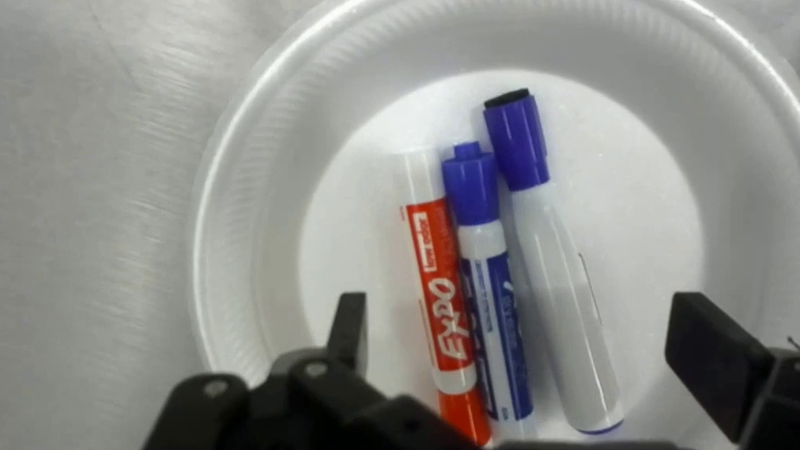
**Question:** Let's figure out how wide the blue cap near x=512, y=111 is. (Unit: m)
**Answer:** 0.017m

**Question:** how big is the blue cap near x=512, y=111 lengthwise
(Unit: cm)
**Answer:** 3.2cm

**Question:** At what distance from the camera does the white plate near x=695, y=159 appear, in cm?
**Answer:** 20.3cm

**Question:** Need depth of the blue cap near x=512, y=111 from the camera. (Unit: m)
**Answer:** 0.194m

